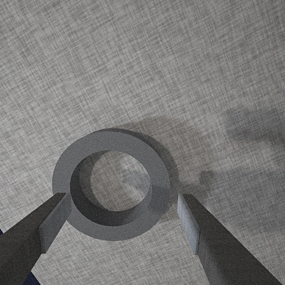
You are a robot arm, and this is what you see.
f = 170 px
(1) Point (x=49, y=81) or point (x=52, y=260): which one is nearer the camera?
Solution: Point (x=49, y=81).
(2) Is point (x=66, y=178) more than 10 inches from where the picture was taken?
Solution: No.
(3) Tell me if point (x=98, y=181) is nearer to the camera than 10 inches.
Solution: Yes.
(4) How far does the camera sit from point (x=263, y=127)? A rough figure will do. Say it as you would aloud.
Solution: Seven inches.
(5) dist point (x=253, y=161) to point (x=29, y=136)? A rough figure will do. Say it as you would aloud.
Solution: Nine inches.
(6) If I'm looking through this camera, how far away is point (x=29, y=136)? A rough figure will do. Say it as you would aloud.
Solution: Seven inches.
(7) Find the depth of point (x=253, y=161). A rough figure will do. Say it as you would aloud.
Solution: Seven inches.
